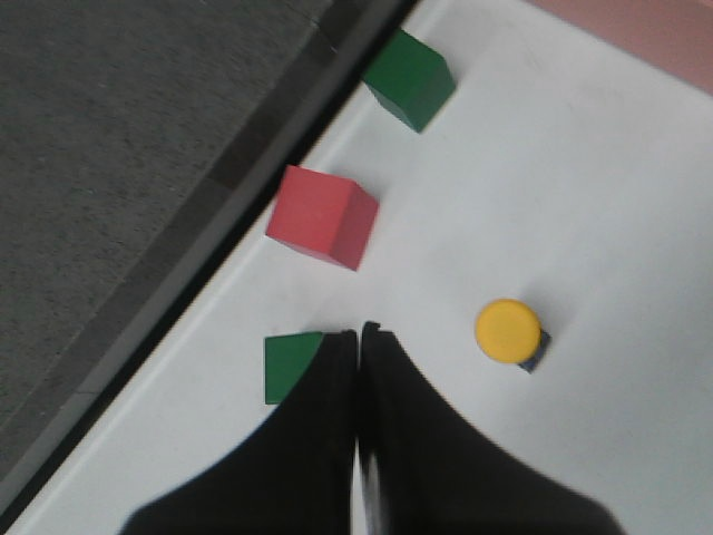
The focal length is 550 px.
Checking: how far is the spot at (462, 135) from my camera right now, in cm?
43.7 centimeters.
distance from camera to the spot at (388, 450), in cm?
7.1 centimeters.
Straight-line distance, the spot at (388, 450) to the spot at (672, 44), in cm?
38.0 centimeters.
Between the spot at (580, 353) and the spot at (334, 284), how far is it, in cm?
18.9 centimeters.
The spot at (462, 135) is how far from the spot at (111, 436), in cm?
39.7 centimeters.
